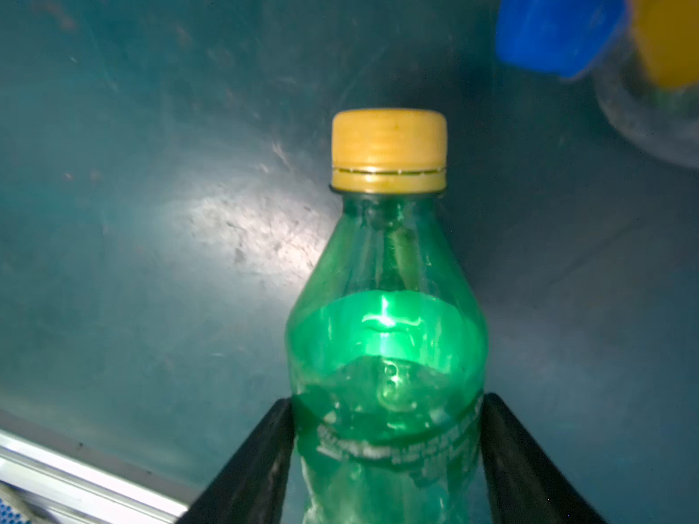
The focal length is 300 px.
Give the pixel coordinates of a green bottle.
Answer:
[387,292]

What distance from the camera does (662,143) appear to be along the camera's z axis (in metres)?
0.090

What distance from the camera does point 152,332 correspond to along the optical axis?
0.502 ft

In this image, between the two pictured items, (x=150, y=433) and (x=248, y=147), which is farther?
(x=150, y=433)

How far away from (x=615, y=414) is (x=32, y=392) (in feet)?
0.952

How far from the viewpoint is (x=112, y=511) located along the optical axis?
209 mm

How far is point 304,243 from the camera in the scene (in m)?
0.124

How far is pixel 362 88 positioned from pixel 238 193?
0.060 meters

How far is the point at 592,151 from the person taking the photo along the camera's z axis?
0.095 m

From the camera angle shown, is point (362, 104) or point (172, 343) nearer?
point (362, 104)

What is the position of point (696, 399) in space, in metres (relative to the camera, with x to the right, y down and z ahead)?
(0.152, 0.057, 0.121)

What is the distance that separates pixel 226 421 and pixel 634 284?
0.196 metres

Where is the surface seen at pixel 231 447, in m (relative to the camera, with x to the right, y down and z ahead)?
(-0.062, 0.092, 0.175)

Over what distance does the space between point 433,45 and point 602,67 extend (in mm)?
55

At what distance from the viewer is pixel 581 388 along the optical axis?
0.128m

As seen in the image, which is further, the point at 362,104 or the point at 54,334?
the point at 54,334

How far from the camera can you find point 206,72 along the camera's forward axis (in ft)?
0.351

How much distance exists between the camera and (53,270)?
0.488 ft
